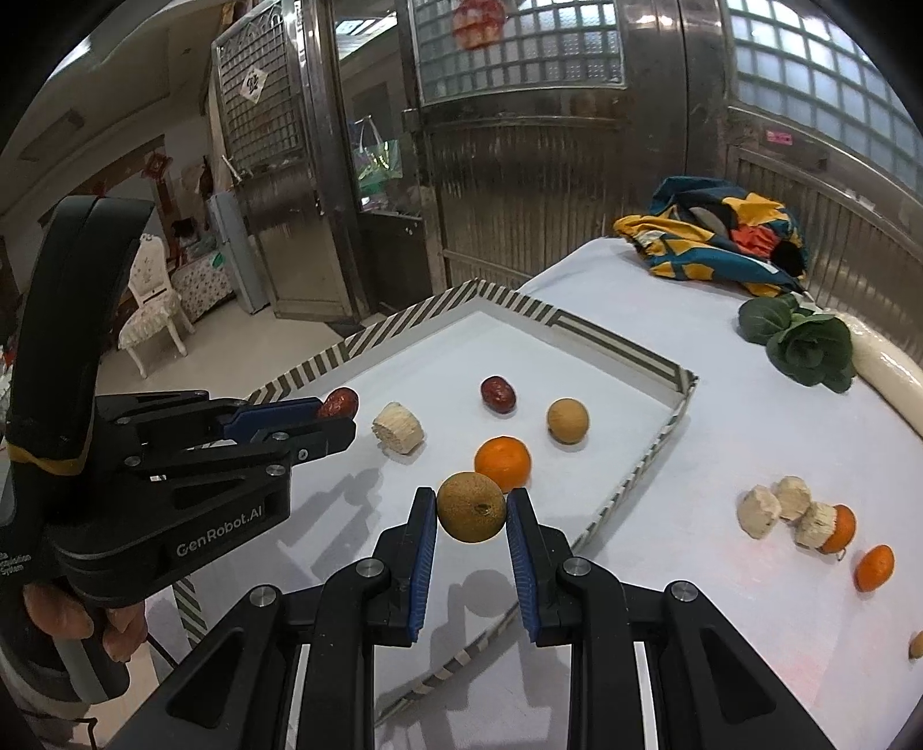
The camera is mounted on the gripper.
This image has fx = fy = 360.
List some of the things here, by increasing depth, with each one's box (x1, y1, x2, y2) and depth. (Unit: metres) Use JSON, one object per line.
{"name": "beige corn cob piece", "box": [737, 485, 781, 539], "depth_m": 0.147}
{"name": "orange tangerine", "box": [474, 436, 531, 493], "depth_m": 0.186}
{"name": "beige corn cob piece", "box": [372, 402, 424, 455], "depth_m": 0.208}
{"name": "white striped tray", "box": [177, 279, 697, 720], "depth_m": 0.231}
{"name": "grey refrigerator", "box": [208, 192, 269, 314], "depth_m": 1.748}

